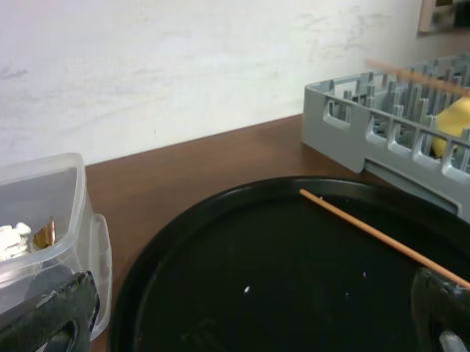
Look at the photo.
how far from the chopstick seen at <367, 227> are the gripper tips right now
29.7 cm.
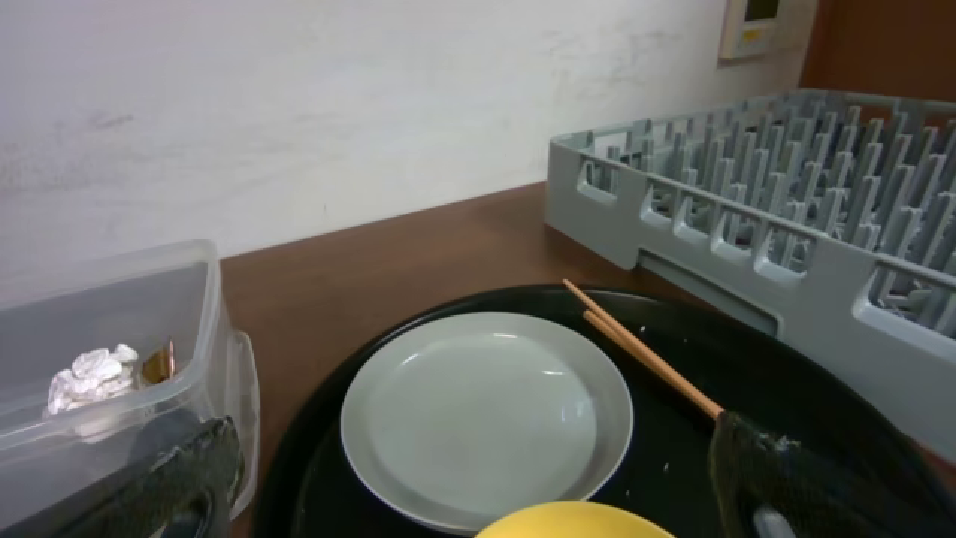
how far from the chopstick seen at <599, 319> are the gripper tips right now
32.0 cm.
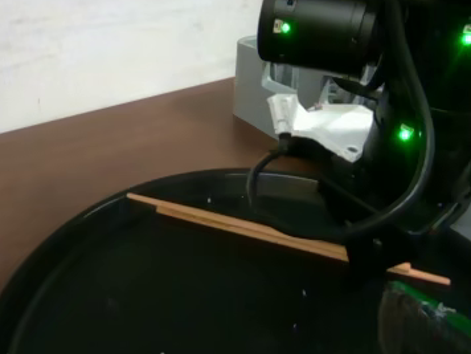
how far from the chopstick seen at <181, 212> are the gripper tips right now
30.1 cm.
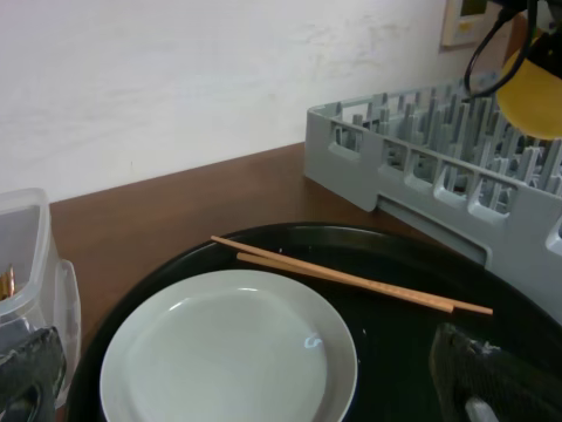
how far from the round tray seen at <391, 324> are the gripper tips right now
26.7 cm.
